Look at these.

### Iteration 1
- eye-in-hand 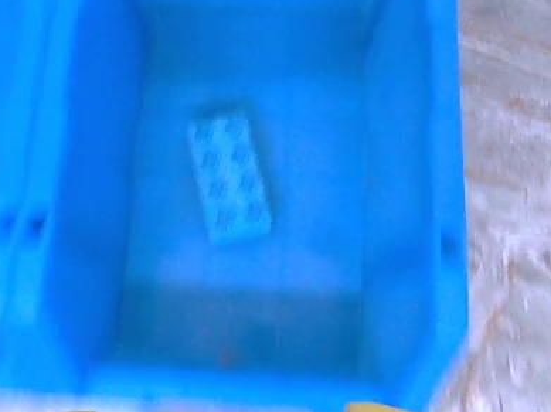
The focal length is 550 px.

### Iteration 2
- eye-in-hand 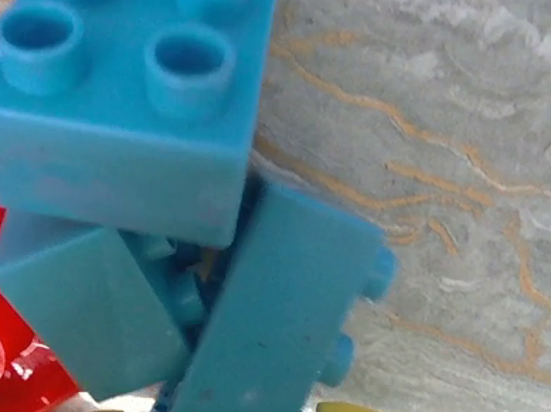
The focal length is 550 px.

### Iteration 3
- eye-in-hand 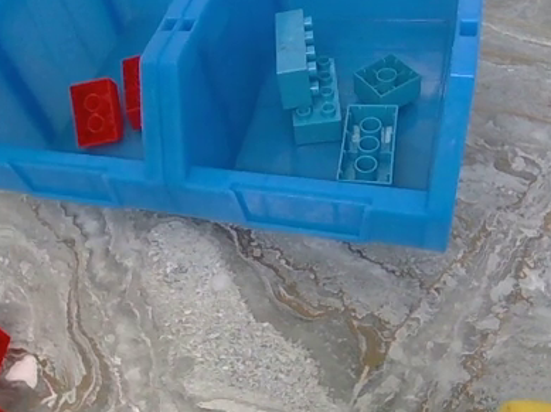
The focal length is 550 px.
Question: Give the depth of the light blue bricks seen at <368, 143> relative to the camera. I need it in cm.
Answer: 35.5 centimeters

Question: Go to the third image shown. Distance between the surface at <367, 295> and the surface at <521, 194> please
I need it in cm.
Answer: 11.3 centimeters

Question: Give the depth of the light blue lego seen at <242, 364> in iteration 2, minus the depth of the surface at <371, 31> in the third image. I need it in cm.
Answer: -36.1 centimeters

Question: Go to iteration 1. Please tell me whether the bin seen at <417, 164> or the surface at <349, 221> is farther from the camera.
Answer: the surface at <349, 221>

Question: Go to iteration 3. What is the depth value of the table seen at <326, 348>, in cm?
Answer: 29.7 centimeters

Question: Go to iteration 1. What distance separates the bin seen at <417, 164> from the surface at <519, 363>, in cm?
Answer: 14.1 centimeters

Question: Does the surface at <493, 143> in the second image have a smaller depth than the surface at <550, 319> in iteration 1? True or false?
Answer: true

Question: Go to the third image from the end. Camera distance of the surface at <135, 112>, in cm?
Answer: 29.5 centimeters

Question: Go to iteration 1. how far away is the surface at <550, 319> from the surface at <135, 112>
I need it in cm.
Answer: 24.2 centimeters

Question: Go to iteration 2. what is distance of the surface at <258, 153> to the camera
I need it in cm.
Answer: 11.3 centimeters

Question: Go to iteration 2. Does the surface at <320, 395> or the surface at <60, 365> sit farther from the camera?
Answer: the surface at <320, 395>

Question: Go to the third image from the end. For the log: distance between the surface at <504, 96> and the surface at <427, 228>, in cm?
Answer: 16.3 centimeters

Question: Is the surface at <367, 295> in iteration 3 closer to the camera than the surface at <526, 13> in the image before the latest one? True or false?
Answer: false

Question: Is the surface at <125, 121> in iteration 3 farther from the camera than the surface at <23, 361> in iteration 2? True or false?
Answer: true

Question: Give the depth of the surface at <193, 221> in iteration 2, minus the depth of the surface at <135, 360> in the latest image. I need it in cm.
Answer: -23.9 centimeters

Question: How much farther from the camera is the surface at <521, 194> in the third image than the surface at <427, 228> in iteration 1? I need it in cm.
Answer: 14.3 centimeters

